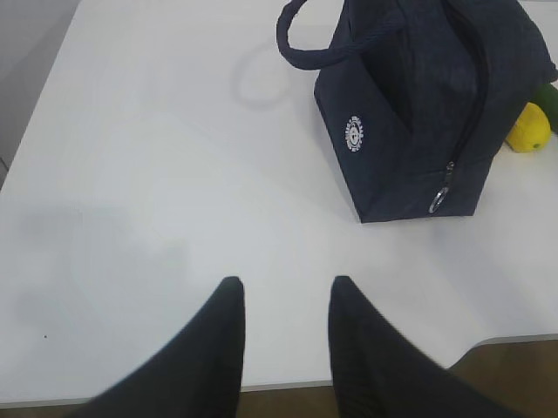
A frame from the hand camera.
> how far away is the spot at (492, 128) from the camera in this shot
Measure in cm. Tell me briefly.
About 33.0 cm.
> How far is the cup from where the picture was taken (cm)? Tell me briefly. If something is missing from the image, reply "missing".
missing
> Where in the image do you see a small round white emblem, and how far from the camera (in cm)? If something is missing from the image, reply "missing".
(353, 135), 40.9 cm
